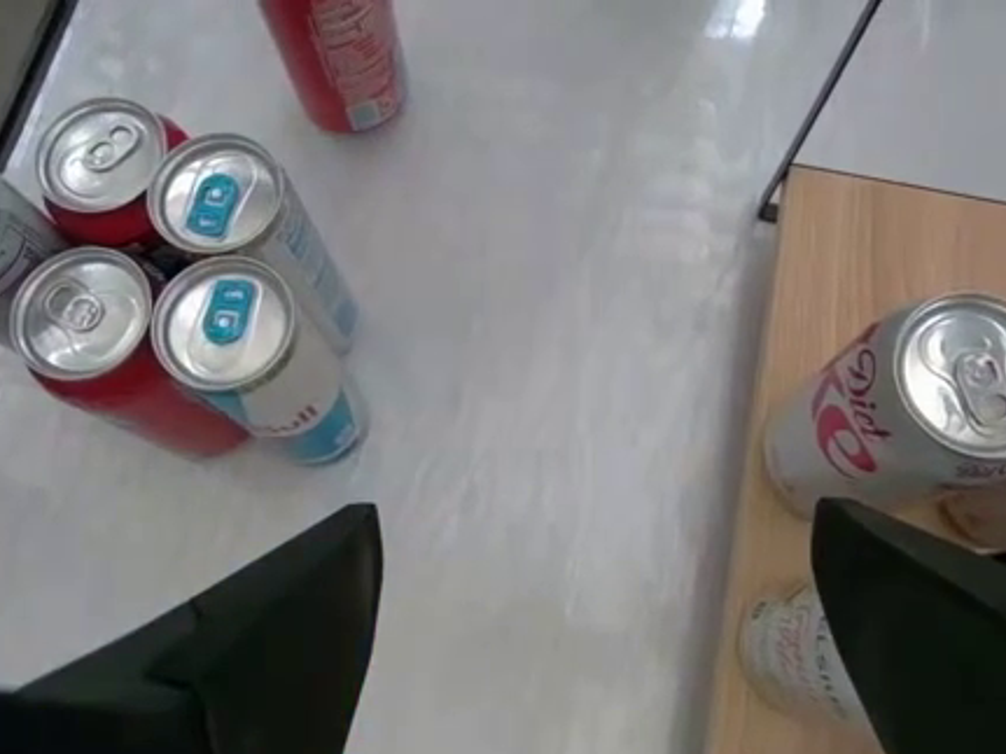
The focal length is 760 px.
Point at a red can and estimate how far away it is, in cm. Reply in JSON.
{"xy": [85, 302], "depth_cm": 28.7}
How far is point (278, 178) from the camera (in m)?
0.286
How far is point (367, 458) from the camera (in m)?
0.397
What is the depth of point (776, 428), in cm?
32.9
